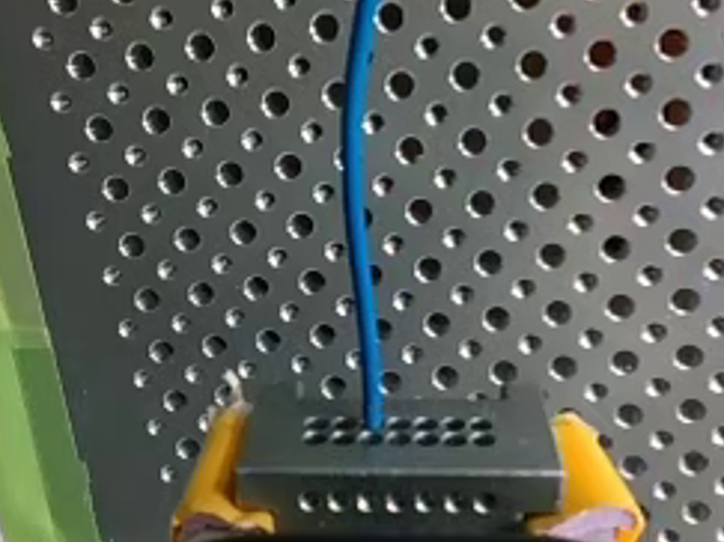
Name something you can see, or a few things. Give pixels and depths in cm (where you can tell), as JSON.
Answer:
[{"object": "connector", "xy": [400, 445]}, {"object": "perforated table", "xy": [719, 227], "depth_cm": 27.7}]

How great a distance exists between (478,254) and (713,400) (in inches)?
3.68

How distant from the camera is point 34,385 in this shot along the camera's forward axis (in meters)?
0.335

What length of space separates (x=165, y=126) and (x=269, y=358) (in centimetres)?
8.6

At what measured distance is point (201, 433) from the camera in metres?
0.331

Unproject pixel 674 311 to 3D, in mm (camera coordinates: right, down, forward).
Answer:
(101, 13, 288)

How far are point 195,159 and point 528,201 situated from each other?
109 millimetres

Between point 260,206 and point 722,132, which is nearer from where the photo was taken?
point 722,132

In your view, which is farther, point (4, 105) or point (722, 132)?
point (4, 105)

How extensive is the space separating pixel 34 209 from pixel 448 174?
142 mm

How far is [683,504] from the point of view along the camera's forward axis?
0.310 metres

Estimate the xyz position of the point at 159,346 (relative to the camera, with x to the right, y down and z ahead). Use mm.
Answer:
(-73, 27, 325)

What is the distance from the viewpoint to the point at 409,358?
30.9 cm

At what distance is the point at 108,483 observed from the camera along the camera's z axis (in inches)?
13.60

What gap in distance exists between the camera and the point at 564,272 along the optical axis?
11.38 inches

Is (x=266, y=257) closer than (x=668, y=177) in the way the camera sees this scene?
No

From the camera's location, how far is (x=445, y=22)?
270 millimetres

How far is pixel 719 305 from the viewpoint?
28.5cm
